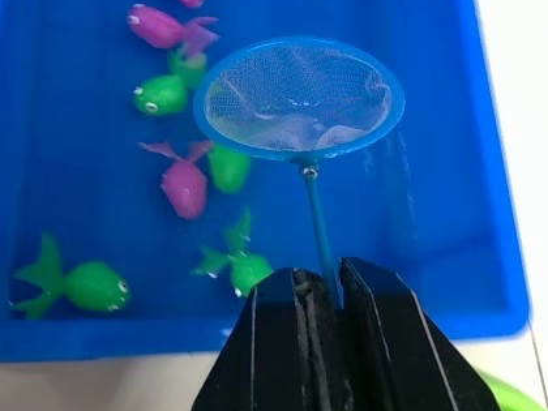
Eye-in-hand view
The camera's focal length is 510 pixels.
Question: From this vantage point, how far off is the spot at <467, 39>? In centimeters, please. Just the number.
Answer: 20

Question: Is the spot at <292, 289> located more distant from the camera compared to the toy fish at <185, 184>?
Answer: no

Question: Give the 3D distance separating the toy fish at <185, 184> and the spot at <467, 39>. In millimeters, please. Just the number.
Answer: 127

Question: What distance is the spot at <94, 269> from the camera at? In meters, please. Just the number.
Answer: 0.19

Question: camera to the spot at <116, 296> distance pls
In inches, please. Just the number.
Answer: 7

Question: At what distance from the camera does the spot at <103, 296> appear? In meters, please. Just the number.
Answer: 0.19

